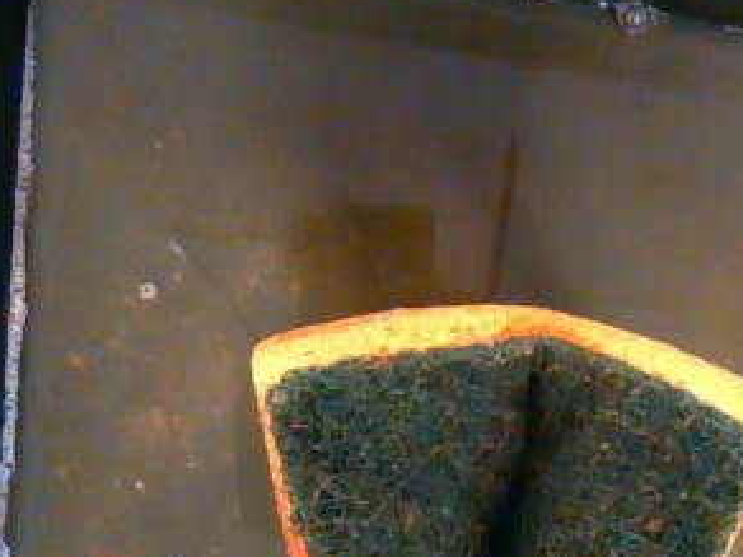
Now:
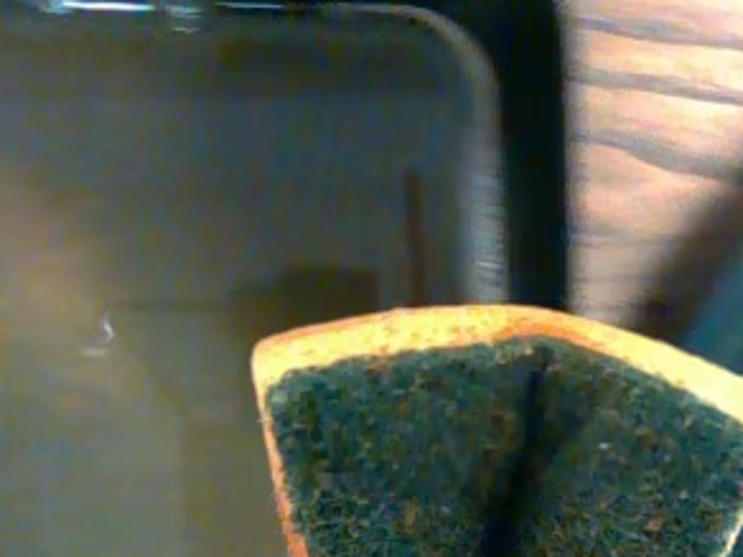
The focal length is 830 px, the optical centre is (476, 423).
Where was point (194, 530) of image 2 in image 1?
hidden
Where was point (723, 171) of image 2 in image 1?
out of view
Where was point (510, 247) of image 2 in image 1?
out of view
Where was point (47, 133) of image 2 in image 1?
[477, 108]
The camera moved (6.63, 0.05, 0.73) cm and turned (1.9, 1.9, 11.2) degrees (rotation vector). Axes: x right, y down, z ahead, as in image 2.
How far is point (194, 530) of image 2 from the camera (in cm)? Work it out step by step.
Match in image 1: hidden, so can't triangulate
Depth ≈ 17.6 cm
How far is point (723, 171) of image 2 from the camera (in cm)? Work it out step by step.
Match in image 1: out of view, so can't triangulate
Depth ≈ 19.3 cm
